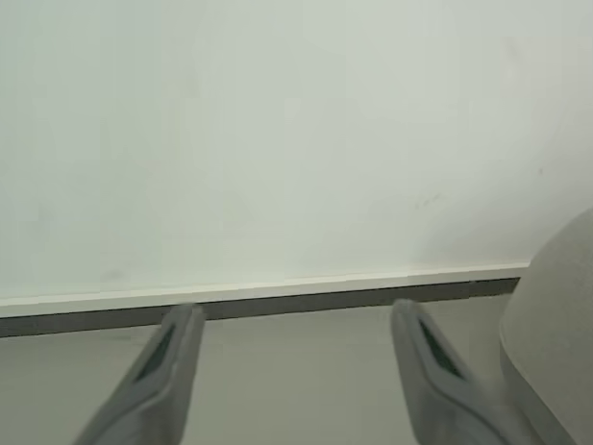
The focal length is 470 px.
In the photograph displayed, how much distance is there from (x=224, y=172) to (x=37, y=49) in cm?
25.4

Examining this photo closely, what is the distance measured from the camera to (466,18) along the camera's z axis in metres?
0.626

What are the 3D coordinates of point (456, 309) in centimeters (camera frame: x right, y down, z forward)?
(29.1, 16.0, 84.6)

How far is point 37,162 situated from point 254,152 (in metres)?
0.273

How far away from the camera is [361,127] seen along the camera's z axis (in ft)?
2.189

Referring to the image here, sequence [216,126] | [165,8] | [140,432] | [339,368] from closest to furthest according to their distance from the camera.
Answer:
[140,432] < [165,8] < [216,126] < [339,368]

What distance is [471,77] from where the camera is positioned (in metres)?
0.669

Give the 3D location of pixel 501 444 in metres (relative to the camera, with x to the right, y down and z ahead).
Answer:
(0.032, 0.034, 0.069)

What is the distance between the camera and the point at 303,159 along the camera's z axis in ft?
2.194

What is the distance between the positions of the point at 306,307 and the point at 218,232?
218 mm

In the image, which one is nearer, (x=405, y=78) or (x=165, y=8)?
(x=165, y=8)

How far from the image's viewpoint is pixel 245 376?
672 millimetres

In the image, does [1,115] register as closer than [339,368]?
Yes

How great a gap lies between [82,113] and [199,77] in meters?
0.146

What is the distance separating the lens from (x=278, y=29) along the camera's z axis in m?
0.578

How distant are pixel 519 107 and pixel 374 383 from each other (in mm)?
459

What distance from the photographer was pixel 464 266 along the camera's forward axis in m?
0.855

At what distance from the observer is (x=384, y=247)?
785 mm

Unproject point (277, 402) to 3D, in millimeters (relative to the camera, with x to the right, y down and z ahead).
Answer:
(-27, 254, 637)

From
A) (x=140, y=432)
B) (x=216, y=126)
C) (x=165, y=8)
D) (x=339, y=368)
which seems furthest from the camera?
(x=339, y=368)

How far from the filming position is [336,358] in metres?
0.722

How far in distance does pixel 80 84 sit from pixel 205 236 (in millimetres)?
256

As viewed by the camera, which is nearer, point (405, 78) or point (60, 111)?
point (60, 111)
